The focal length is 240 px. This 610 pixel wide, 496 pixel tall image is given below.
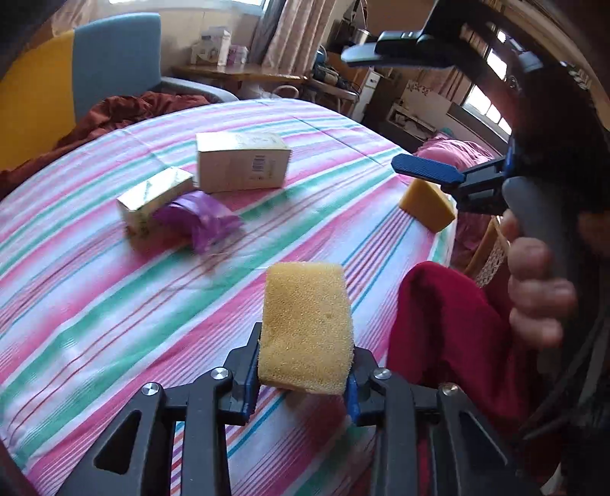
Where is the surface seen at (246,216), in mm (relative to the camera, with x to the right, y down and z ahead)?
(-51, -47, 217)

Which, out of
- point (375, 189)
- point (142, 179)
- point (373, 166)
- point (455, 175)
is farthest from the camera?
point (373, 166)

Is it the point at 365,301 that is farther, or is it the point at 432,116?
the point at 432,116

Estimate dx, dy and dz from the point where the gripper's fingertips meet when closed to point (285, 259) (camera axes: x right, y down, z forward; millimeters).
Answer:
(-12, -40, 65)

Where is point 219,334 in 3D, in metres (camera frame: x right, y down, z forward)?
(-0.052, 0.044, 0.142)

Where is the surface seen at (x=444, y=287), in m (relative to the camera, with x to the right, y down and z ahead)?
(0.104, 0.015, 0.145)

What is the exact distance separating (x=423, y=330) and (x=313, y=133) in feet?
1.36

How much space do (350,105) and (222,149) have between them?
2050 mm

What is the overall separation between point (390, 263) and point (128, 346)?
0.784 ft

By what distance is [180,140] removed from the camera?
28.5cm

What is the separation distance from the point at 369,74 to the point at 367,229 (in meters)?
2.13

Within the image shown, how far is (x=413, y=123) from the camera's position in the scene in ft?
6.77

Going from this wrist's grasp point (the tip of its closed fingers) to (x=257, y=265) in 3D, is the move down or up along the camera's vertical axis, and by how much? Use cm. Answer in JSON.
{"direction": "up", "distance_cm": 3.5}

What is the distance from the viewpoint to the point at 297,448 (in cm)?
10.8

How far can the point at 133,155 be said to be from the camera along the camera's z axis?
23.9cm

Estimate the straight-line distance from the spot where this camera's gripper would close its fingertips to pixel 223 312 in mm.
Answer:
57

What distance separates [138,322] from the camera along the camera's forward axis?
129mm

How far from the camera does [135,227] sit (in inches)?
6.60

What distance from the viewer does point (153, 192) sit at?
16.8 centimetres

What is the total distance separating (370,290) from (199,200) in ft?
0.54

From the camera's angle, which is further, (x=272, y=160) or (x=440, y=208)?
(x=440, y=208)

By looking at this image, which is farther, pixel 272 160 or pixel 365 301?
pixel 272 160

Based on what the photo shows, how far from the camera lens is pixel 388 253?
0.24 meters

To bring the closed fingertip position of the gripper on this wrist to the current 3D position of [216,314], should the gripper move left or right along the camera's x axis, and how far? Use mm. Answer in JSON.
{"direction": "left", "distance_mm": 56}

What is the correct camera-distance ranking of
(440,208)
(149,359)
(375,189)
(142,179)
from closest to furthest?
(149,359), (142,179), (440,208), (375,189)

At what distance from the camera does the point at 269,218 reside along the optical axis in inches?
8.80

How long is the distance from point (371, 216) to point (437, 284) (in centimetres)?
14.4
